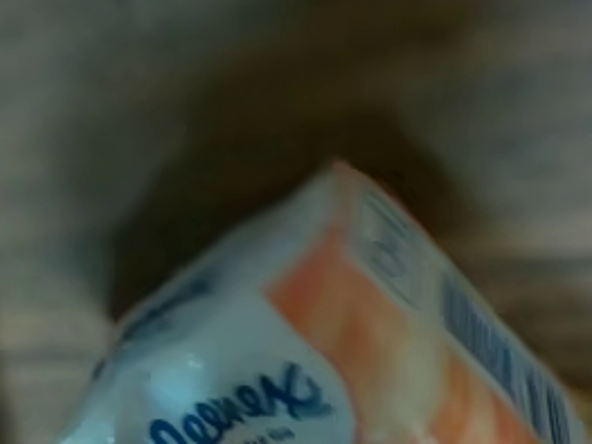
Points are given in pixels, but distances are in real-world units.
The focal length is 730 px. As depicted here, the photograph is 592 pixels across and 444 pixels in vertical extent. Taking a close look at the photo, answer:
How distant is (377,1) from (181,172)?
0.035 m

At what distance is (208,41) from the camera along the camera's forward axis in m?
0.097

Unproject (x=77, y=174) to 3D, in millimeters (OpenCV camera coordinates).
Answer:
(-32, -7, 105)

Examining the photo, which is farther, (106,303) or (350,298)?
(106,303)

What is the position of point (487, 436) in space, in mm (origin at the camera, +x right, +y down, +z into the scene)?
(22, 25, 90)

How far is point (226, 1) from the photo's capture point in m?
0.095

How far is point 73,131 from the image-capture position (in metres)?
0.102

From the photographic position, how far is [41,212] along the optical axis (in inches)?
4.22

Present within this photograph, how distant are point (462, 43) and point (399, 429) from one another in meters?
0.048

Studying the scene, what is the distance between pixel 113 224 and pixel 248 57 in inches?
1.26

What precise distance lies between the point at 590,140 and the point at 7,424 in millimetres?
103

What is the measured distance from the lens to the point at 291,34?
0.096 meters

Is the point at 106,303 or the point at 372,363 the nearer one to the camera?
the point at 372,363

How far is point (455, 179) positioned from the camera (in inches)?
4.10

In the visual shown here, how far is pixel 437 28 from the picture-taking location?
9.6cm

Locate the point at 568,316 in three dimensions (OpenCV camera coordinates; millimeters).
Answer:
(39, 14, 112)

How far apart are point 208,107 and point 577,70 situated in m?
0.047

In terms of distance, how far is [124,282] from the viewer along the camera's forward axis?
0.112 meters

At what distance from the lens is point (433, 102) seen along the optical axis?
0.328 ft
